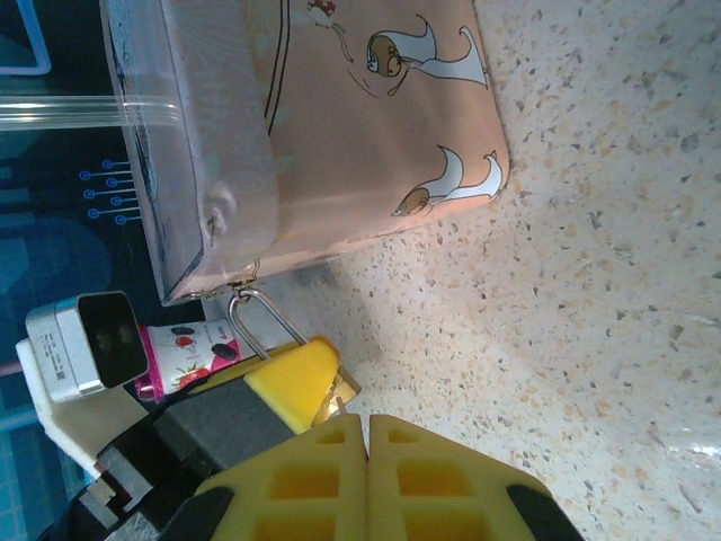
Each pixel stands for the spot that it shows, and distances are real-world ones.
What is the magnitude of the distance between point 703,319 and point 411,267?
104 millimetres

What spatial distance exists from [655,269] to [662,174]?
0.021 m

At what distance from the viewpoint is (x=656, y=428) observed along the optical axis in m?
0.105

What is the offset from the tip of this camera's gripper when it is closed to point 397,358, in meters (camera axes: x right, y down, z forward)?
(0.015, 0.005, 0.114)

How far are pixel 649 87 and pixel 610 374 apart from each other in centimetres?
6.9

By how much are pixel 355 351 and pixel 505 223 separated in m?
0.134

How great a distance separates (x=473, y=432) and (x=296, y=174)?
0.124 meters

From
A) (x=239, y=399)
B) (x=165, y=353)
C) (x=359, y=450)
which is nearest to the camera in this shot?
(x=359, y=450)

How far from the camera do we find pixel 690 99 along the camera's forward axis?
0.087 meters

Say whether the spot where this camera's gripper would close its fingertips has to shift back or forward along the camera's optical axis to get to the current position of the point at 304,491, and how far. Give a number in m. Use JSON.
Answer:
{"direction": "back", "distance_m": 0.019}

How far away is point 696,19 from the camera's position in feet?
0.273

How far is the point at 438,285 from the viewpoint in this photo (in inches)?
6.63

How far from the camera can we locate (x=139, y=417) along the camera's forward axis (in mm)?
199

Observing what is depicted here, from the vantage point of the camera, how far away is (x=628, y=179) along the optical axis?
0.100 meters

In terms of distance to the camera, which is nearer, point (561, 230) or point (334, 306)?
point (561, 230)

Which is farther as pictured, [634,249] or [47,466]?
[47,466]

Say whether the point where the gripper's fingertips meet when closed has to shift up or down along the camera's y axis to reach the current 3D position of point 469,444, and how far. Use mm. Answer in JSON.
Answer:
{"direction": "down", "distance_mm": 31}

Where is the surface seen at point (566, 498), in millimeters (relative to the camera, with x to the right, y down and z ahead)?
(63, 69, 134)

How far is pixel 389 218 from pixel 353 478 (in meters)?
0.066

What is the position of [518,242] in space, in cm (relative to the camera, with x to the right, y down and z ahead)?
(4.6, -1.0, 13.1)

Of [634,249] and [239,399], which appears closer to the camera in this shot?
[634,249]

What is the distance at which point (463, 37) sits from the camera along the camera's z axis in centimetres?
12.2

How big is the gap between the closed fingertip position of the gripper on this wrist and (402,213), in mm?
56

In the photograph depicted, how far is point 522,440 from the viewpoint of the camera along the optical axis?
0.145m

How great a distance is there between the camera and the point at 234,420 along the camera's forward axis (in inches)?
6.85

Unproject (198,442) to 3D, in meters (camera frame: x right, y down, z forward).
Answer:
(-0.065, 0.066, 0.174)

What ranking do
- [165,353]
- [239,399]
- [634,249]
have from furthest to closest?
[165,353] → [239,399] → [634,249]
